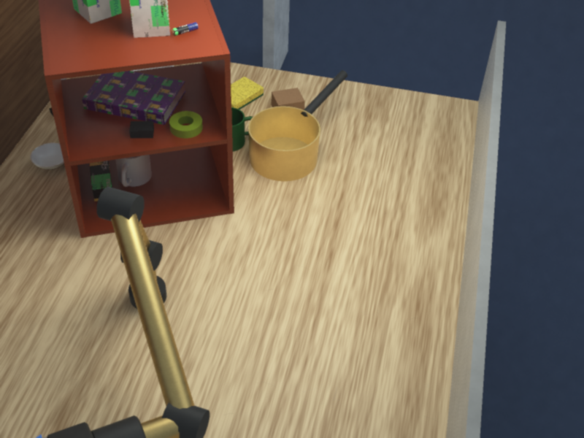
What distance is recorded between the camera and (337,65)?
3587mm

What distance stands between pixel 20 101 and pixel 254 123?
751mm

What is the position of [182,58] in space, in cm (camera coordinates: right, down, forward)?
(-20.4, -29.9, 147.0)

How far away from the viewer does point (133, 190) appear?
181.0 centimetres

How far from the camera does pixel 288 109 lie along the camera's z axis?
1.918m

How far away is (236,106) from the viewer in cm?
204.0

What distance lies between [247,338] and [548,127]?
2209 millimetres

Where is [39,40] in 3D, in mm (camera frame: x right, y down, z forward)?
(-724, -511, 2256)

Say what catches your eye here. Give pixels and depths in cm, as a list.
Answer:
- block (141, 129): 161.0 cm
- book (135, 95): 168.1 cm

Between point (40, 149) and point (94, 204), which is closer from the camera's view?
point (94, 204)

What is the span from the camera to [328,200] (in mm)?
1822

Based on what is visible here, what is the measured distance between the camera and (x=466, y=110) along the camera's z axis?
2.087m

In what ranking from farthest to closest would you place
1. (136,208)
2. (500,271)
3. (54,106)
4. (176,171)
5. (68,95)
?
(500,271), (176,171), (68,95), (54,106), (136,208)

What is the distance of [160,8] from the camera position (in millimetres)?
1480

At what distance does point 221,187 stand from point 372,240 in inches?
14.64

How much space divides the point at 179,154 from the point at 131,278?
2.129ft

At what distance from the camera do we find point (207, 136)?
1.632 m

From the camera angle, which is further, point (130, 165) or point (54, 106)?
point (130, 165)
